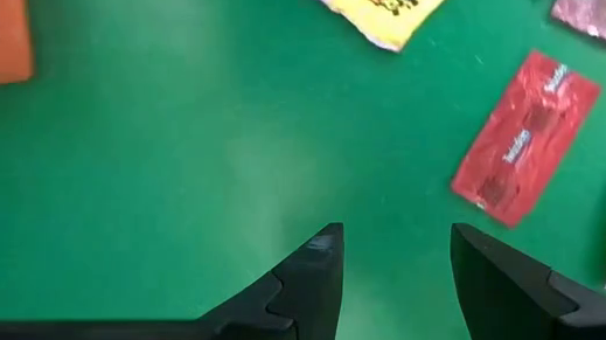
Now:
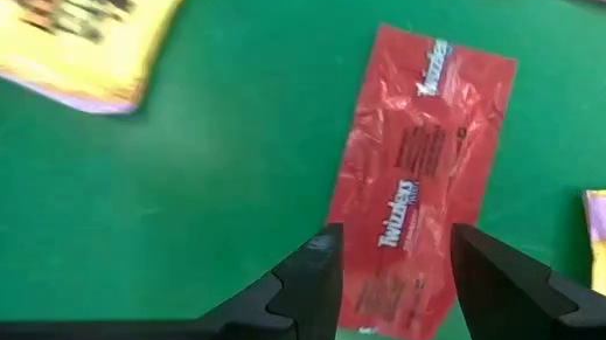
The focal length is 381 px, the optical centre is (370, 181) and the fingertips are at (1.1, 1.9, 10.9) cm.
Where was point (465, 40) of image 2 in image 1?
[576, 69]
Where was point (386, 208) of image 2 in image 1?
[511, 140]
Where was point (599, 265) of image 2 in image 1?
out of view
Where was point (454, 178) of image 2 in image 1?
[552, 137]
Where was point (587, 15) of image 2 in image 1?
out of view
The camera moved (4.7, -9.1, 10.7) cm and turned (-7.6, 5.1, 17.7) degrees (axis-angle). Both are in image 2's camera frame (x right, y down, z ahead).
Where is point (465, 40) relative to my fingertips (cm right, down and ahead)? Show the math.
Same point in image 1: (576, 69)
Lens distortion: small
With the camera's turn undone = (576, 69) rotated by (7.6, -5.1, -17.7) degrees = (494, -37)
Disparity in y = -37 - 40 = -77 px
Pixels from centre = -37 - 181 = -218 px
Depth = (focal length × move down - pixels from centre × move ahead) / disparity = (381 × (-9.1) - (-218) × 10.7) / (-77) = (-3467.1 - (-2332.6)) / (-77) = -1134.5 / (-77) = 14.7 cm
Right of the camera = (x - centre x) × depth / focal length = (465 - 370) × 14.7 / 381 = 3.7 cm
Down from the camera = (y - centre y) × depth / focal length = (40 - 181) × 14.7 / 381 = -5.4 cm
From the fingertips = (right, down, depth) - fingertips = (3.7, -5.4, 14.7) - (1.1, 1.9, 10.9) = (2.6, -7.3, 3.8) cm
Would the fingertips close on that exact spot? no
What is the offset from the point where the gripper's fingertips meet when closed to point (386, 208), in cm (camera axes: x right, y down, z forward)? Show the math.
Same point in image 1: (511, 140)
Lens distortion: small
With the camera's turn undone = (511, 140) rotated by (7.6, -5.1, -17.7) degrees = (451, 54)
Disparity in y = 54 - 208 = -154 px
Pixels from centre = 54 - 181 = -127 px
Depth = (focal length × move down - pixels from centre × move ahead) / disparity = (381 × (-9.1) - (-127) × 10.7) / (-154) = (-3467.1 - (-1358.9)) / (-154) = -2108.2 / (-154) = 13.7 cm
Right of the camera = (x - centre x) × depth / focal length = (386 - 370) × 13.7 / 381 = 0.6 cm
Down from the camera = (y - centre y) × depth / focal length = (208 - 181) × 13.7 / 381 = 1.0 cm
From the fingertips = (right, down, depth) - fingertips = (0.6, 1.0, 13.7) - (1.1, 1.9, 10.9) = (-0.5, -0.9, 2.8) cm
Would the fingertips close on that exact spot? no
